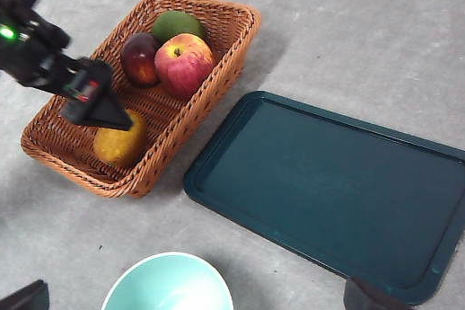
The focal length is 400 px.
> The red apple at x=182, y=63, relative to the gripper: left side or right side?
left
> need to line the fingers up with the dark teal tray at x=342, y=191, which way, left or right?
right
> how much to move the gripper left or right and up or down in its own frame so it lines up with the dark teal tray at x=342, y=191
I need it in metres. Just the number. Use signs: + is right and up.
(0.144, -0.071)
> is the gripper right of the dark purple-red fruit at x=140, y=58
Yep
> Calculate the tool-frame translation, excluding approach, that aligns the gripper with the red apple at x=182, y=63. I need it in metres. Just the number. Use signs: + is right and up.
(-0.016, 0.044)
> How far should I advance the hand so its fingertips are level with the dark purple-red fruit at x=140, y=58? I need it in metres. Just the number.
0.430
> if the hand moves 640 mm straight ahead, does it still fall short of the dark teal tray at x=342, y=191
Nope
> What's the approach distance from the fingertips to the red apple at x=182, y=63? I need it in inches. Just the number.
15.0
